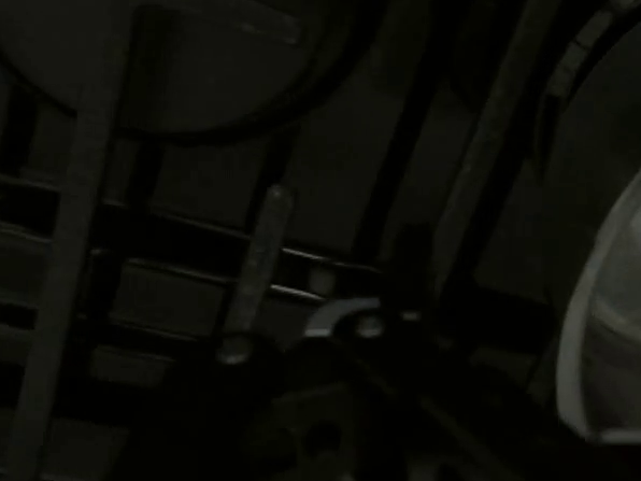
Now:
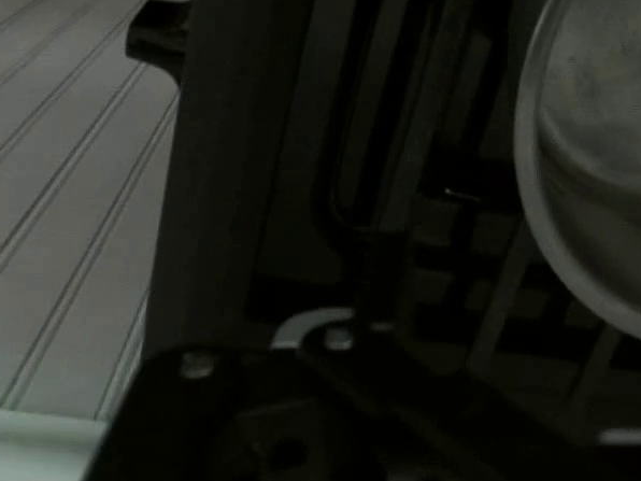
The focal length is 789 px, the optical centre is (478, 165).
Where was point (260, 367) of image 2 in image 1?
on the gripper
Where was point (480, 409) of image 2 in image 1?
on the gripper
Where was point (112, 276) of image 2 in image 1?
out of view
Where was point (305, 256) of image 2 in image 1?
out of view
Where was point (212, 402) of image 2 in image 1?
on the gripper
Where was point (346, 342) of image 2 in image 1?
on the gripper
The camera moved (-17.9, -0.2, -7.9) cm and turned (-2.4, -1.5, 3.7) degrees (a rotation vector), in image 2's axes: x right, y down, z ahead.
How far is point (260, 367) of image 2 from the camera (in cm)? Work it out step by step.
In image 1: it moves with the camera, so can't triangulate
Estimated depth ≈ 11.6 cm
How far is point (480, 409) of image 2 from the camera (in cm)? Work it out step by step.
In image 1: it moves with the camera, so can't triangulate
Estimated depth ≈ 9.2 cm
